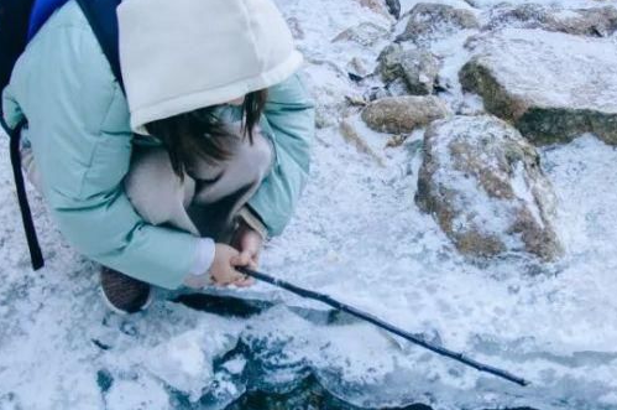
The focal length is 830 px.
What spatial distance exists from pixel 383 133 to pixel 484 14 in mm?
1507

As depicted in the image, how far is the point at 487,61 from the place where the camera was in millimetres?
4009

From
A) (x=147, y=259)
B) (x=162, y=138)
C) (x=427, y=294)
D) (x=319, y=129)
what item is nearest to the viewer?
(x=162, y=138)

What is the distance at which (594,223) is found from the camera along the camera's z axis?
337 cm

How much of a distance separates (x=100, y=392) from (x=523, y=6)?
3.31m

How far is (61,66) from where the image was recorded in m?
2.27

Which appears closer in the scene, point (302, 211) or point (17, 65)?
point (17, 65)

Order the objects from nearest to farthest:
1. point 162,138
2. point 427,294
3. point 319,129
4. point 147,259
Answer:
point 162,138, point 147,259, point 427,294, point 319,129

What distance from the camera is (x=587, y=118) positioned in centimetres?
370

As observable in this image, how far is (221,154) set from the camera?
241 cm

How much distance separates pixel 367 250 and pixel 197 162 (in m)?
1.02

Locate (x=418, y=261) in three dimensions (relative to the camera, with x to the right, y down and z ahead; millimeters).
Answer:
(431, 223, 3242)

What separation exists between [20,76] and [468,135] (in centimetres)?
173

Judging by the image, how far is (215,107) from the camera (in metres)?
2.22

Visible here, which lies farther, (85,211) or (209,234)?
(209,234)

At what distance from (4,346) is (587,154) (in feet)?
8.21

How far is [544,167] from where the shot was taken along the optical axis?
3659 mm

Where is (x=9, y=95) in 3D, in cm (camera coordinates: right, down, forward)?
(-86, -31, 263)

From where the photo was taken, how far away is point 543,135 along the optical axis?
148 inches

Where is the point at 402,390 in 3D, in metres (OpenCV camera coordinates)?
(0.33, 0.65, 2.86)

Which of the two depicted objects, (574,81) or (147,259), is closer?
(147,259)

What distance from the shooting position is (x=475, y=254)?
3213 millimetres

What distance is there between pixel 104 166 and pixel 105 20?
1.29ft
